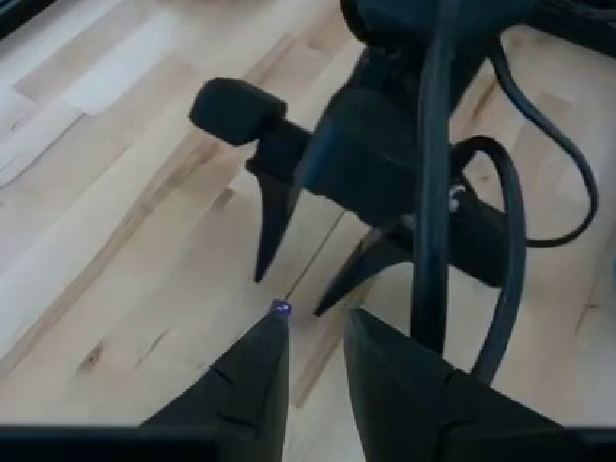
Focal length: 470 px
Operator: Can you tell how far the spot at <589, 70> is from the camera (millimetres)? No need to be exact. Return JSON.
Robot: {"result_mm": 458}
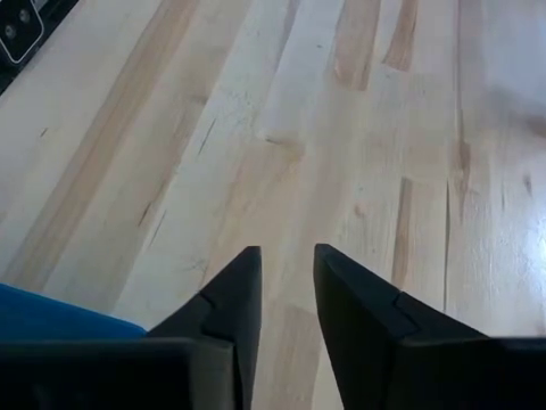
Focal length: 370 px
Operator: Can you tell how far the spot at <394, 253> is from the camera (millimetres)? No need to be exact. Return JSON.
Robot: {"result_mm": 288}
